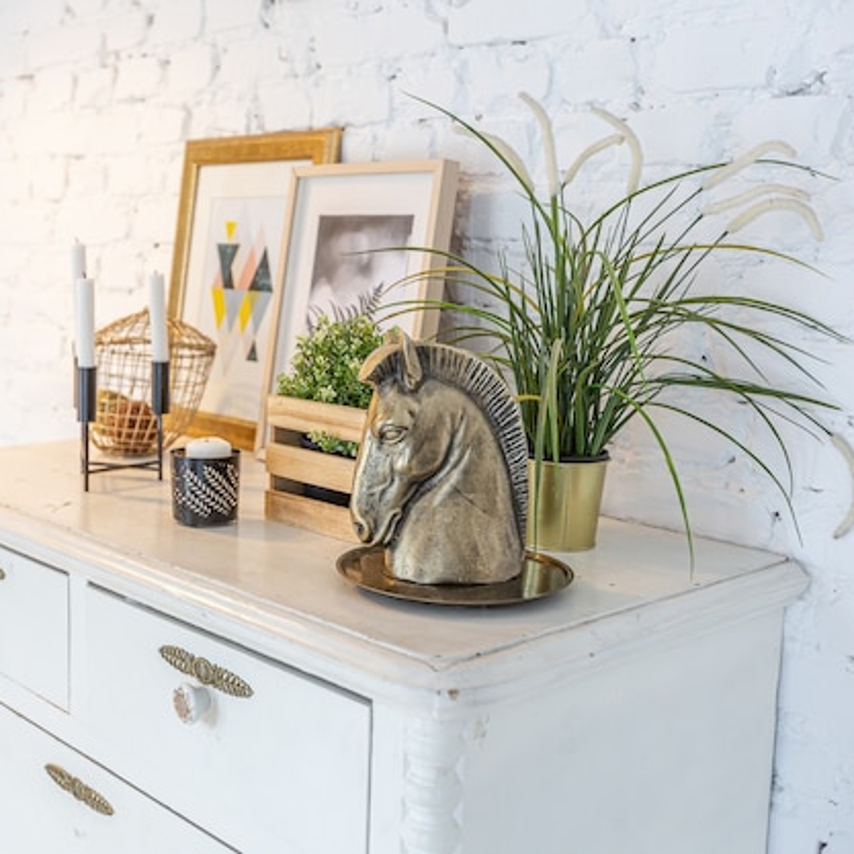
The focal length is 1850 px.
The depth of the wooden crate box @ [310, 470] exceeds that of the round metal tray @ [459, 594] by 0.30 m.
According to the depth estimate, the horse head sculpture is 1.82 m from the camera.
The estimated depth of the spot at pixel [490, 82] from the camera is 2.28 m.
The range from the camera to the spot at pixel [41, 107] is 3.13 m.
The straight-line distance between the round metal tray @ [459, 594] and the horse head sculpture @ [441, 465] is 0.13 m.
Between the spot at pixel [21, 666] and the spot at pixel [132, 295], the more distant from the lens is the spot at pixel [132, 295].
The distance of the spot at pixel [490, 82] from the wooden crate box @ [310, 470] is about 0.56 m.
